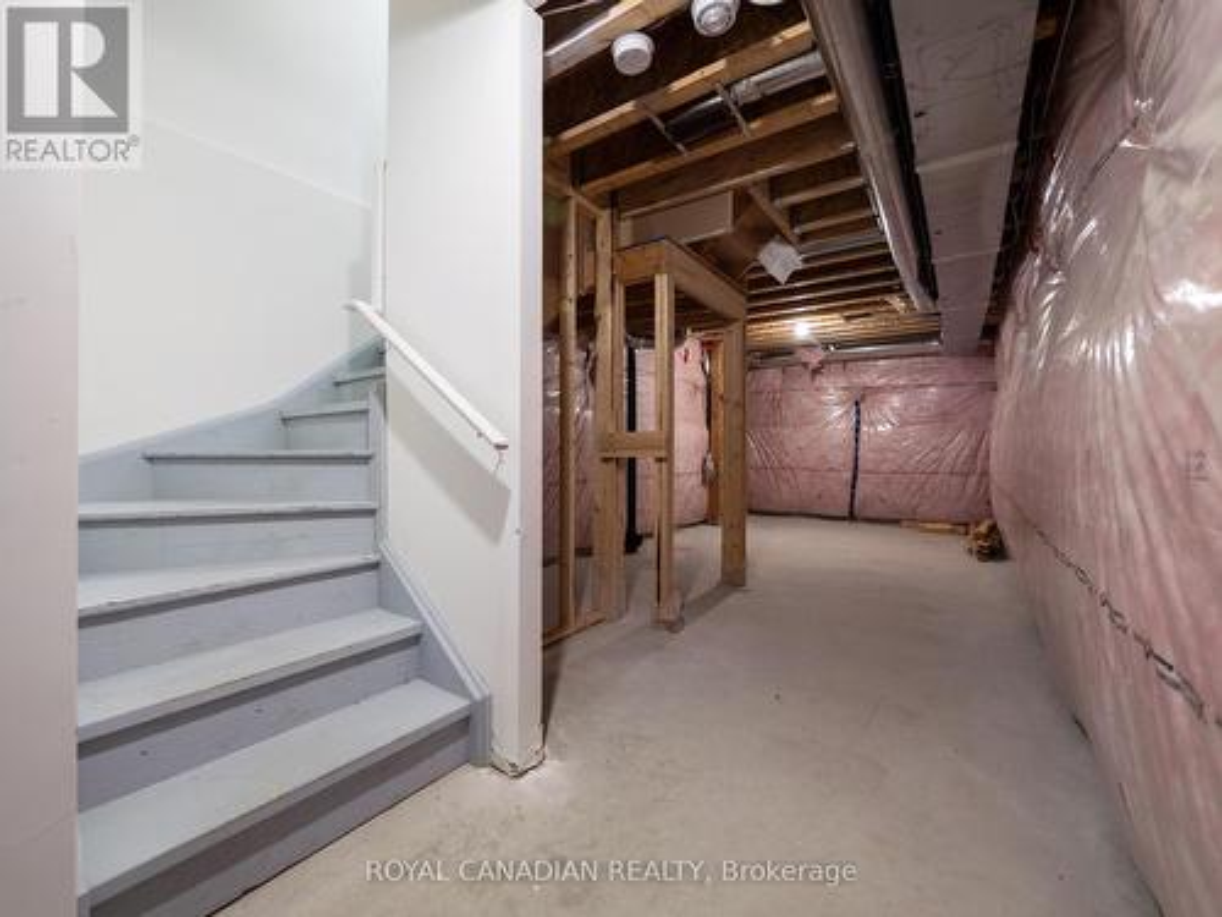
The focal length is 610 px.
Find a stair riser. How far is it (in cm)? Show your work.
Location: (233, 722)
Endpoints: (79, 778), (416, 656)
Size in the image = √((416 − 79)² + (778 − 656)²) = 358 px
Real size ≈ 82.6 cm
Distance = focal length × real size / size in the image = 610 × 82.6 / 358 = 140.7 cm
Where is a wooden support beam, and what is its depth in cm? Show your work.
Location: (568, 441)
Endpoints: (563, 637), (573, 196)
Size in the image = √((573 − 563)² + (637 − 196)²) = 441 px
Real size ≈ 194.6 cm
Distance = focal length × real size / size in the image = 610 × 194.6 / 441 = 269.2 cm
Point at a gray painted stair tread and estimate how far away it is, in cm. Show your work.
Location: (250, 783)
Endpoints: (84, 861), (455, 695)
Size in the image = √((455 − 84)² + (861 − 695)²) = 406 px
Real size ≈ 87.3 cm
Distance = focal length × real size / size in the image = 610 × 87.3 / 406 = 131.2 cm
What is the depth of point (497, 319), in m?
1.67
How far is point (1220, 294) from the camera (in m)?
0.91
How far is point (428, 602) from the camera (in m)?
1.83
